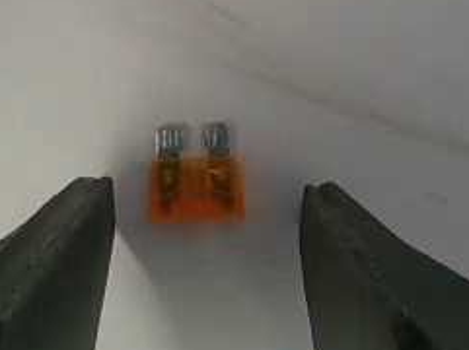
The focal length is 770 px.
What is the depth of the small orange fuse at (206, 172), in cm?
15.6
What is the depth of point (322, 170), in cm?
15.3
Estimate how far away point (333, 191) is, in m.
0.135
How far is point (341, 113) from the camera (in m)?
0.151
